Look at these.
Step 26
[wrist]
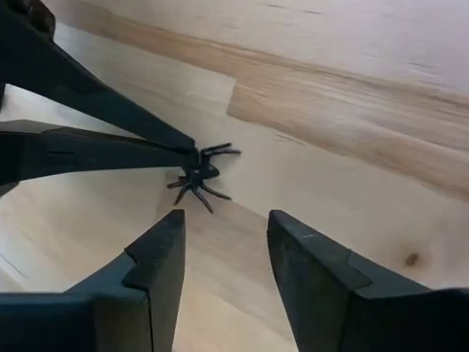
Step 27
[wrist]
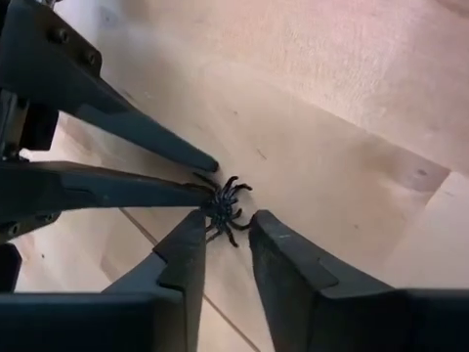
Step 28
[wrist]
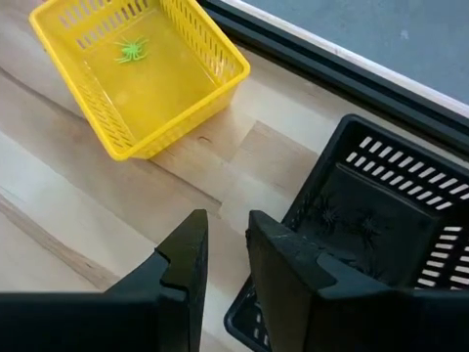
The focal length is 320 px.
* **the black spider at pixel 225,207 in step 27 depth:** 10.9cm
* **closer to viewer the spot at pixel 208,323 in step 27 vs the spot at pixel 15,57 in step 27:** The spot at pixel 15,57 in step 27
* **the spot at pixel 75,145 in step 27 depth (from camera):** 16.4cm
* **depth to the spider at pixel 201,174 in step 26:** 12.7cm
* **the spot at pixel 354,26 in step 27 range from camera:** 8.1cm
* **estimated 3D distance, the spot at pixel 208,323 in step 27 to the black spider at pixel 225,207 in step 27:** 4.7cm
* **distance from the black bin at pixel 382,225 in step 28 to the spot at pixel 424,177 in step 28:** 4.5cm
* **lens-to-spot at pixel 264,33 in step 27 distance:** 9.5cm
